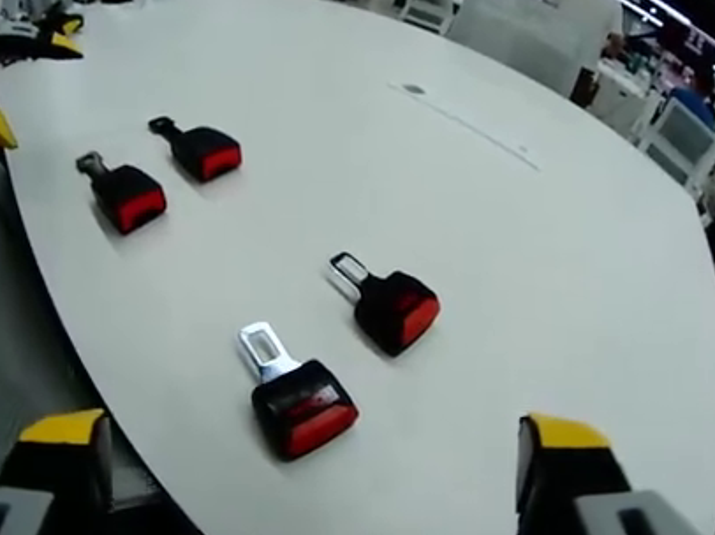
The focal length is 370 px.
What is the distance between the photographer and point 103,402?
186mm

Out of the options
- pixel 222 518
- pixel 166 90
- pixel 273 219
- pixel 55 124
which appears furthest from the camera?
pixel 166 90

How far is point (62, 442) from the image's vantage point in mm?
69

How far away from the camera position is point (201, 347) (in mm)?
227

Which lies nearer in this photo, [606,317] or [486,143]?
[606,317]

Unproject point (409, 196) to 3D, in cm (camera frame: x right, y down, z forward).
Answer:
(5.5, -7.4, 38.4)

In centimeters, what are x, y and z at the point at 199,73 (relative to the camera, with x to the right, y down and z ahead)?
(-24.7, -32.1, 51.0)

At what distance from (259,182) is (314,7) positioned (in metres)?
1.026

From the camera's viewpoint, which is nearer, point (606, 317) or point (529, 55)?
point (606, 317)

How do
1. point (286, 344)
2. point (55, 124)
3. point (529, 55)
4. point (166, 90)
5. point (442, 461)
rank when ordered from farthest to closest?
point (529, 55)
point (166, 90)
point (55, 124)
point (286, 344)
point (442, 461)

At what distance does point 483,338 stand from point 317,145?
0.277 meters

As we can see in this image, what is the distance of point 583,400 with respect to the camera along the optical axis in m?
0.266

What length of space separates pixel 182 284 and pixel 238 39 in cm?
66.4

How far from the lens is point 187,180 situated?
330 mm

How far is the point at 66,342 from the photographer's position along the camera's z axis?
0.687 ft

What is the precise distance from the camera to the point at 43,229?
0.817ft

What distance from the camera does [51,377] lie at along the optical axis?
7.04 inches

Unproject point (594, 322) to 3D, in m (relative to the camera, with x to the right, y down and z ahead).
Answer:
(0.248, 0.057, 0.328)

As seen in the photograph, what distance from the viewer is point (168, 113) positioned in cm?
41.0

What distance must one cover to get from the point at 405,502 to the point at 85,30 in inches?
48.65

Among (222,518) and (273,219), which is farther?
(273,219)

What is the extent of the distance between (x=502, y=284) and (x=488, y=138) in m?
0.310

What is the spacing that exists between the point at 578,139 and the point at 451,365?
68.8cm
